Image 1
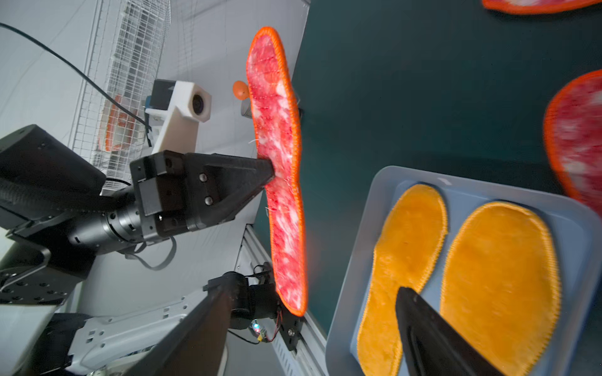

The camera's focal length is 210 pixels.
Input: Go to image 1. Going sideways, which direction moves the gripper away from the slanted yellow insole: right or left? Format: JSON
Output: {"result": "left"}
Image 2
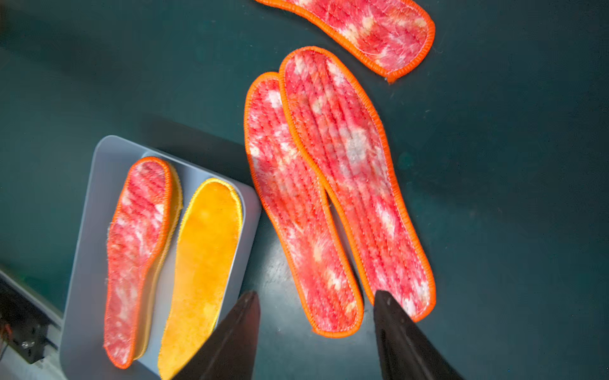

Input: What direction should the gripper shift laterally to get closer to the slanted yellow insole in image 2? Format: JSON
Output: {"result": "left"}
